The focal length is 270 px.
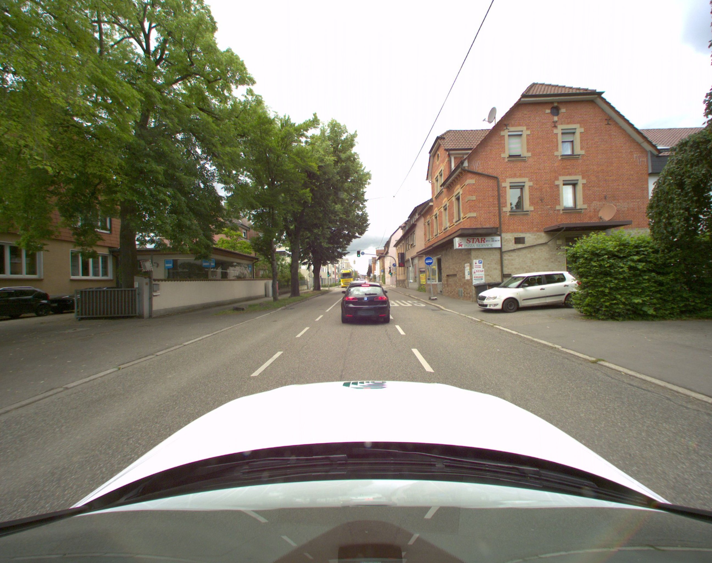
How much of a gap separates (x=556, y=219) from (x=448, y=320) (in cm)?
1051

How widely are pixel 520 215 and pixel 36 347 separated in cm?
1995

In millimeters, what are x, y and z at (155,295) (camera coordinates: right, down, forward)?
(-9643, 719, 12512)

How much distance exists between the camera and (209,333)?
882cm

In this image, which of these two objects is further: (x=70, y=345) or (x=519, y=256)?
(x=519, y=256)

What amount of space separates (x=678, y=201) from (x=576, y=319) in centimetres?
366

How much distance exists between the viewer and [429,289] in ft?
81.2

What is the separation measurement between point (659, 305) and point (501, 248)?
7.49 m

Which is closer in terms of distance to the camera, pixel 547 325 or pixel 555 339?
pixel 555 339

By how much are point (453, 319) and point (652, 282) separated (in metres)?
5.61

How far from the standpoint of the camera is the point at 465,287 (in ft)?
52.2

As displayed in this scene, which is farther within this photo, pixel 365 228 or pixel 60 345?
pixel 365 228

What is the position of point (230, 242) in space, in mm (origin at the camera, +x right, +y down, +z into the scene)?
(-14684, -4134, 29956)

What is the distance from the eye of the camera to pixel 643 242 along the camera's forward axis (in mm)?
7877

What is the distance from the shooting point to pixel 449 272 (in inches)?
731

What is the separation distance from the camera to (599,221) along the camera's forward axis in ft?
44.2

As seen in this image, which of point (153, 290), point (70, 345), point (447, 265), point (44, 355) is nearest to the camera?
point (44, 355)

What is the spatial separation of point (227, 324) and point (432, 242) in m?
17.6

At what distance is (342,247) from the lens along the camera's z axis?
35.7 metres

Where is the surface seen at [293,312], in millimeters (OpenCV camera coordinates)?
(-3661, 1717, 14369)

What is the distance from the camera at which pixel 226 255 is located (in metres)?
23.8

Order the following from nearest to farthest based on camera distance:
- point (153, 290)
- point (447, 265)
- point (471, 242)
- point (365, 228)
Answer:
point (153, 290)
point (471, 242)
point (447, 265)
point (365, 228)

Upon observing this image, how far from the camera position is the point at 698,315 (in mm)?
7566
